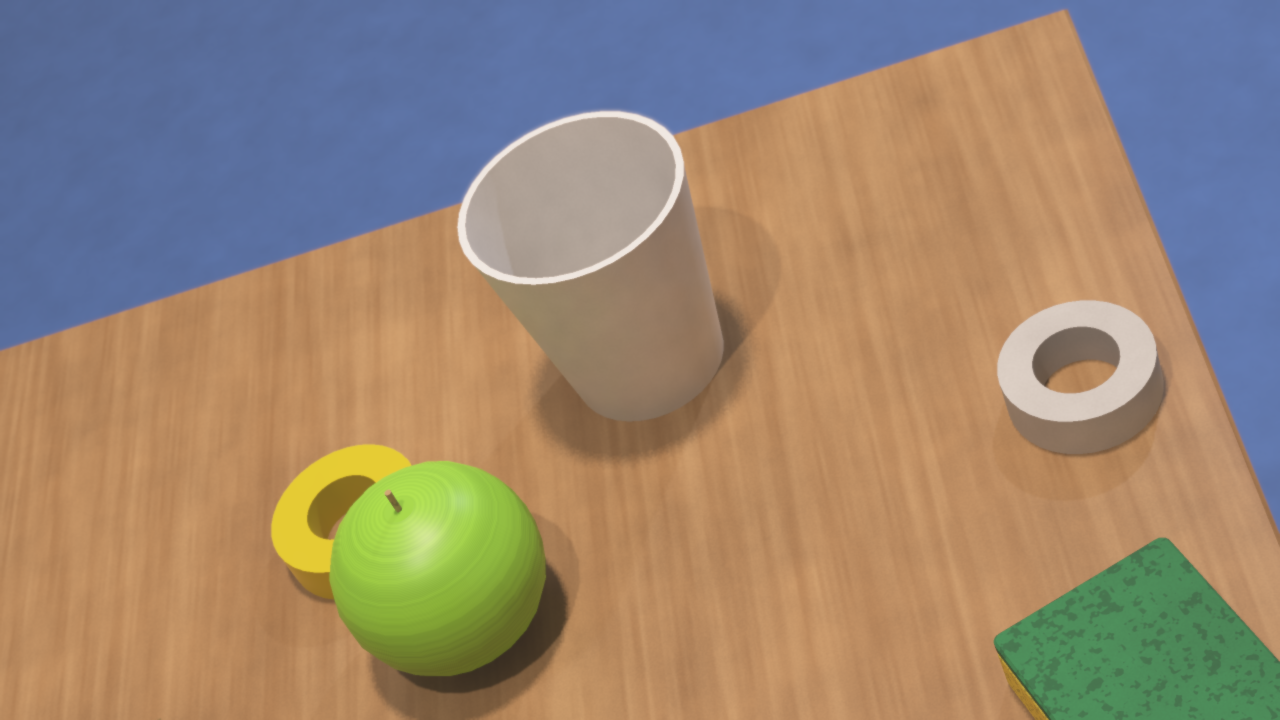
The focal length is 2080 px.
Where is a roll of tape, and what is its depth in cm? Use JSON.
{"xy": [1090, 409], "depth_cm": 74.1}
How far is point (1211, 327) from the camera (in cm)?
191.0
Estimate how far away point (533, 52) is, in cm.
251.7
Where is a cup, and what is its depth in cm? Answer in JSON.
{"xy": [579, 217], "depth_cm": 84.1}
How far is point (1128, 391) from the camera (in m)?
0.741
